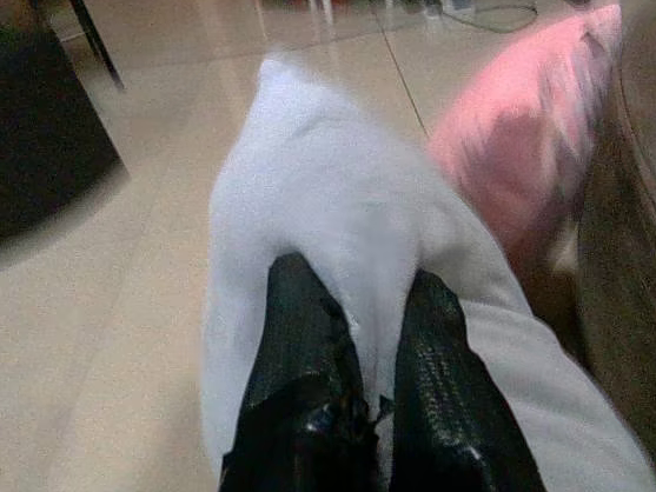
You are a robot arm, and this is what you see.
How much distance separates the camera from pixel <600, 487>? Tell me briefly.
It's 3.4 inches away.

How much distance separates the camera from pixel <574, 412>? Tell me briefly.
It's 3.9 inches away.

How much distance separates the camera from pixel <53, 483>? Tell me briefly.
It's 21.8 inches away.

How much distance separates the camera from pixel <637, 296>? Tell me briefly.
It's 9.2 inches away.

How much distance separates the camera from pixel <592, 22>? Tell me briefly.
It's 13.8 inches away.

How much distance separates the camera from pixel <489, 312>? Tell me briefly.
It's 4.3 inches away.

